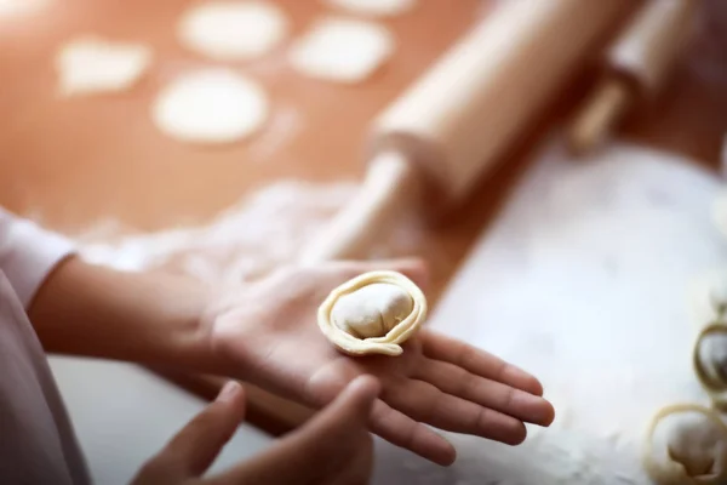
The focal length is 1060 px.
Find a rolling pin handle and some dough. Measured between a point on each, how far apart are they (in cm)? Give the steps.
Rolling pin handle: at (368, 210), depth ≈ 59.4 cm
Dough: at (211, 107), depth ≈ 71.0 cm
Gap across the image ≈ 12.7 cm
Depth gap = 71.0 - 59.4 = 11.6 cm
Distance = sqrt(gap across the image^2 + depth gap^2) = sqrt(12.7^2 + 11.6^2) = 17.2 cm
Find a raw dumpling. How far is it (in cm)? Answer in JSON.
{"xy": [372, 313], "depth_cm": 46.3}
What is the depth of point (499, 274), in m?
0.590
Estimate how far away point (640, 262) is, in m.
0.580
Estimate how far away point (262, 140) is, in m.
0.694
